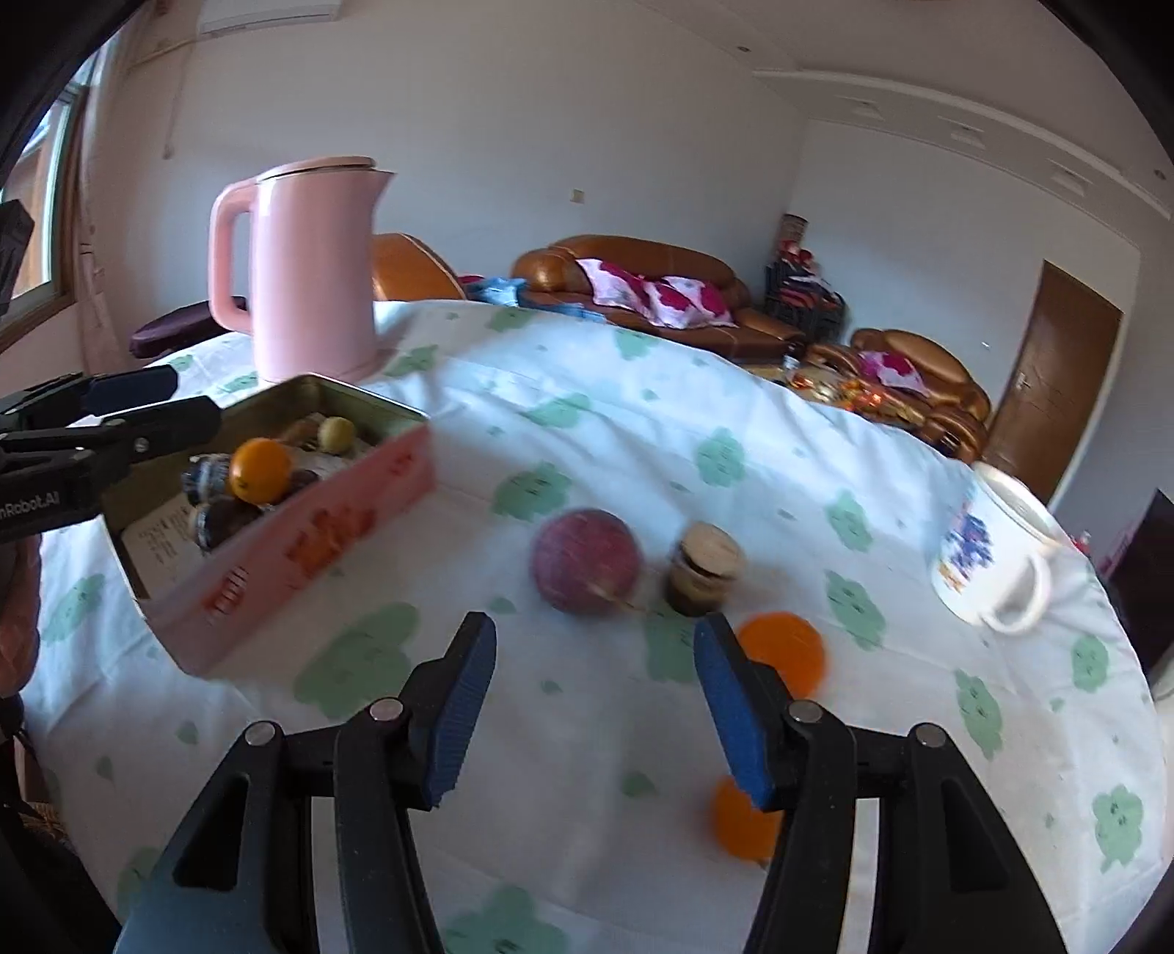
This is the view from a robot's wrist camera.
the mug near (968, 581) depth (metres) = 0.238
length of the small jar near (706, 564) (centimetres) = 4.7
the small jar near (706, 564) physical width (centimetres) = 3.2
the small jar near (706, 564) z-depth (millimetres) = 209
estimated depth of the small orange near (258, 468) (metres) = 0.180
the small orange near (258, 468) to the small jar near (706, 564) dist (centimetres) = 22.9
